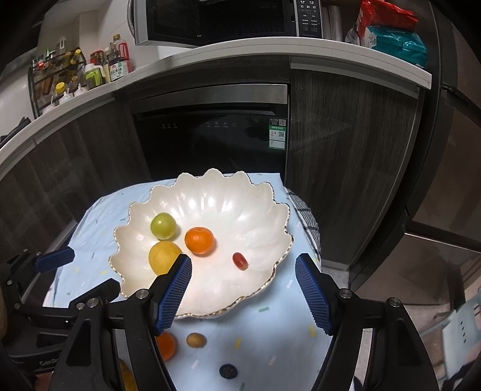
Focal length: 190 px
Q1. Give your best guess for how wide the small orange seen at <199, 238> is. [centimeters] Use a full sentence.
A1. The width across the small orange seen at <199, 238> works out to 4.7 centimetres.

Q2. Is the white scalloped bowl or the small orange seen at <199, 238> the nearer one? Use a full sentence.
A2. Between the white scalloped bowl and the small orange seen at <199, 238>, the one that comes first in depth is the small orange.

